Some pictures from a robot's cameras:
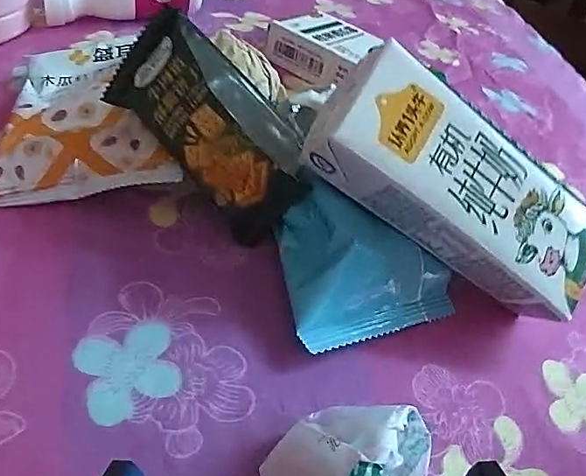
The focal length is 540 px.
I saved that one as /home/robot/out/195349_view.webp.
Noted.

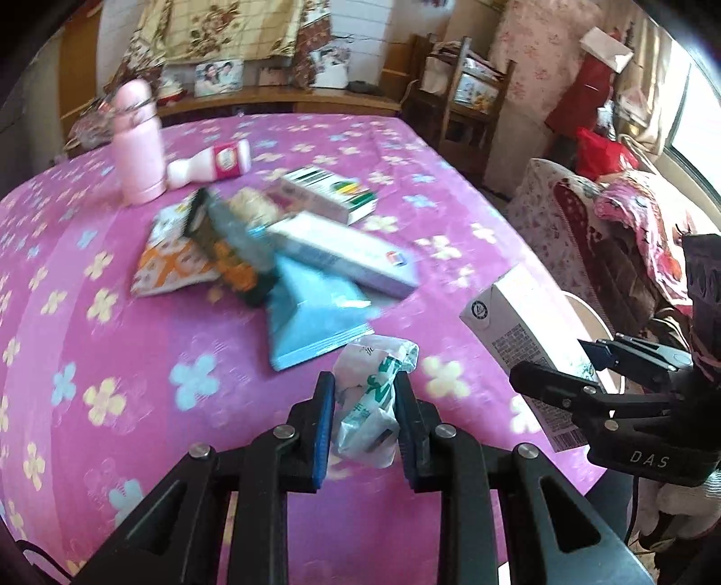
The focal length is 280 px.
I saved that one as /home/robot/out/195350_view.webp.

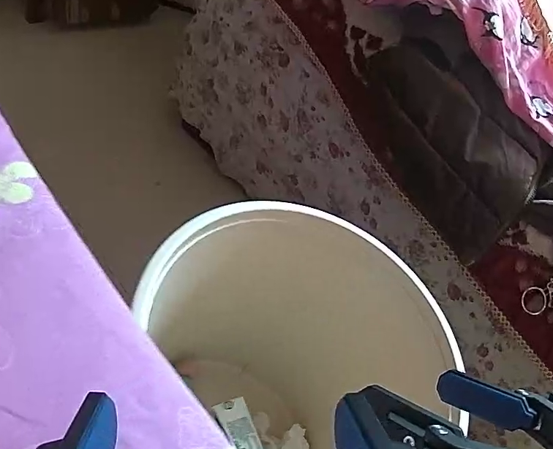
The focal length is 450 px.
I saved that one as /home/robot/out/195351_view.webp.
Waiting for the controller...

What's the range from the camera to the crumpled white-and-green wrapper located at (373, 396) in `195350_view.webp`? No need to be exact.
About 102 mm
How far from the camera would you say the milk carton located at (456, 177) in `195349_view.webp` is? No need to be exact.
About 177 mm
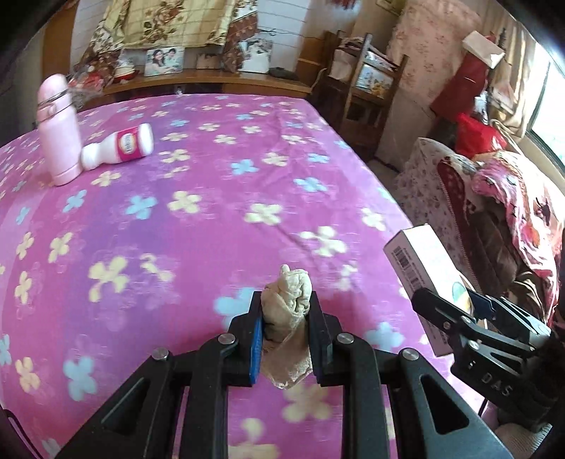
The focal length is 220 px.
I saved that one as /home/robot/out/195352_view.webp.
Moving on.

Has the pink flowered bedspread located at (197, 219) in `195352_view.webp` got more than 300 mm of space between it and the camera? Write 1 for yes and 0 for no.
0
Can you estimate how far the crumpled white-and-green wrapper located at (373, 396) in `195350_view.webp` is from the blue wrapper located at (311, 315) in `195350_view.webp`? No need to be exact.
About 91 mm
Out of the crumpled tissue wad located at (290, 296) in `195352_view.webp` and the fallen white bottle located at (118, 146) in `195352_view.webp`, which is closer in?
The crumpled tissue wad
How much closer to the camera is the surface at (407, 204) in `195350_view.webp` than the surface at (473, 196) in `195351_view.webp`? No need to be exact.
168 mm
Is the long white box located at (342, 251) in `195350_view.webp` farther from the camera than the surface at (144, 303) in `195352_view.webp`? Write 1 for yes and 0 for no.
1
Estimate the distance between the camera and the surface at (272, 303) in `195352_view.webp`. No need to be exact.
About 97 mm
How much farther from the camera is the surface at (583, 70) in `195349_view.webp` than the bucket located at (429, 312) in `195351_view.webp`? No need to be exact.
1069 mm
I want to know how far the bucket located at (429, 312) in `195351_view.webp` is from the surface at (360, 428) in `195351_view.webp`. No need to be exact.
About 294 mm
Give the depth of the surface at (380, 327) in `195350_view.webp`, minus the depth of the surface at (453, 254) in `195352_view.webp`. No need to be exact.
-394 mm
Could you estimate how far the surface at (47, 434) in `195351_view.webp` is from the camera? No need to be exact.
About 117 mm
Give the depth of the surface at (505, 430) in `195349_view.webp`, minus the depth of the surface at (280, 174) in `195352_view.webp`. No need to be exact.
-111 mm
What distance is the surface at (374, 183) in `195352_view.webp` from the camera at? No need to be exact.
About 345 mm
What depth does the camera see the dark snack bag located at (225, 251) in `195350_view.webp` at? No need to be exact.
About 168 mm
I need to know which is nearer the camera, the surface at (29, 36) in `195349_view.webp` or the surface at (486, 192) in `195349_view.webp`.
The surface at (486, 192) in `195349_view.webp`
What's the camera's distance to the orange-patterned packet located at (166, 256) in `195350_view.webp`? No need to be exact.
About 187 mm
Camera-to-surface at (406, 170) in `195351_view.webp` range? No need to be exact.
About 556 mm
